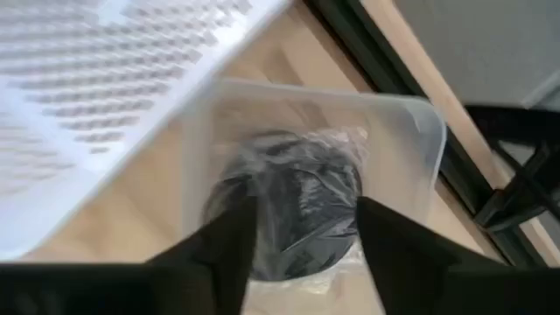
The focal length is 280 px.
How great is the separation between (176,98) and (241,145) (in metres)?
0.05

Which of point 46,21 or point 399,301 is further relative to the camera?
point 46,21

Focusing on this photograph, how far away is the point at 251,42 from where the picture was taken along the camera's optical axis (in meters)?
0.18

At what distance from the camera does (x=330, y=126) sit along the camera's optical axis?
199mm

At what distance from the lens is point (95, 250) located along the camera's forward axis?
201 mm

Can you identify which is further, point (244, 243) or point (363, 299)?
point (363, 299)

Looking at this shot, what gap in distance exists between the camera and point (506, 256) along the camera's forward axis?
0.24 m

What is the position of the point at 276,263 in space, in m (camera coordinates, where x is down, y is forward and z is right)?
(0.069, 0.187, -0.002)

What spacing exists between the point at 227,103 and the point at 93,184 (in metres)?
0.10

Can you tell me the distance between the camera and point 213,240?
69 millimetres

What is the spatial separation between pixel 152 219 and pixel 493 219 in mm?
249

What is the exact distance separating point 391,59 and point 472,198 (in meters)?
0.12

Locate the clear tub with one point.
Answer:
(411, 150)

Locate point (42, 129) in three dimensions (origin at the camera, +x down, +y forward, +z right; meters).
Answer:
(-0.019, 0.176, -0.149)

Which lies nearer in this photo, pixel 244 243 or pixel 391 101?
pixel 244 243

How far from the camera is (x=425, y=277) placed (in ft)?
0.21

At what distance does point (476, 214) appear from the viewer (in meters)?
0.22

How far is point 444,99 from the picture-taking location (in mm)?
203
